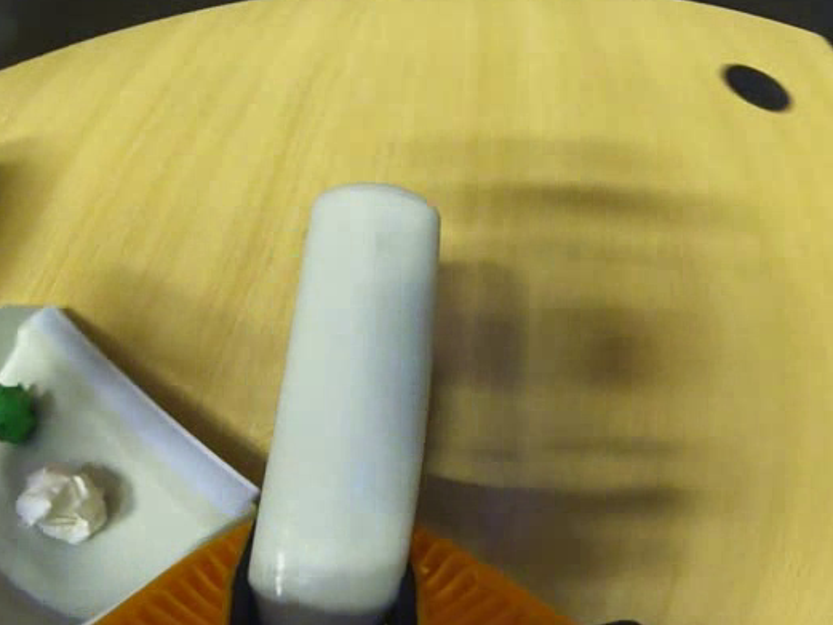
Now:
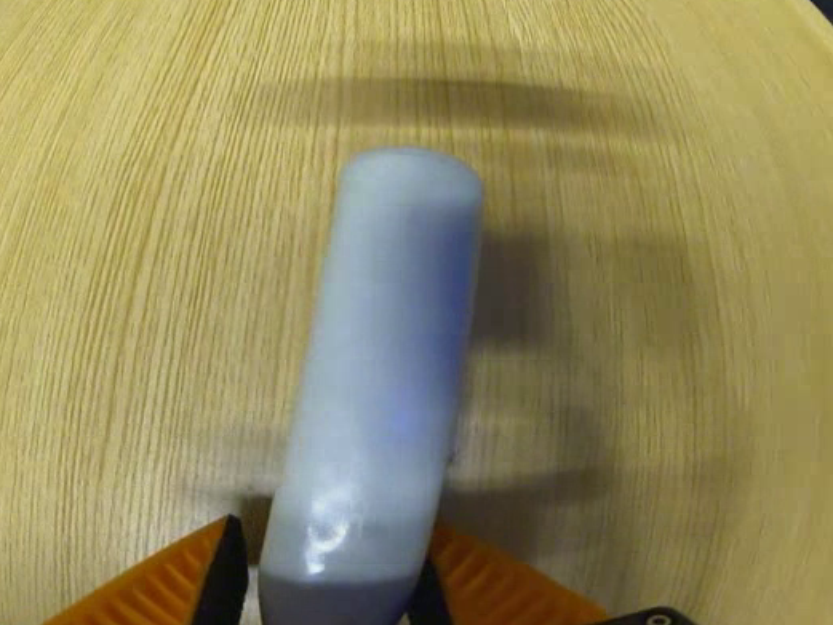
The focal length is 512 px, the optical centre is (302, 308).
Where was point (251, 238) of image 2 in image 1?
hidden
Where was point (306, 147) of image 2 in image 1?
hidden
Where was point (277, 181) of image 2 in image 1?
hidden
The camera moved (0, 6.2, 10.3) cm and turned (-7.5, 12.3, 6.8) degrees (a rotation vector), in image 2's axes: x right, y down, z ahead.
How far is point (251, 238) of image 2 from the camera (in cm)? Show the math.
In image 1: hidden, so can't triangulate
Depth by eye: about 17.0 cm
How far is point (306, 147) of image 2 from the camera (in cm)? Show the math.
In image 1: hidden, so can't triangulate
Depth by eye: about 17.9 cm
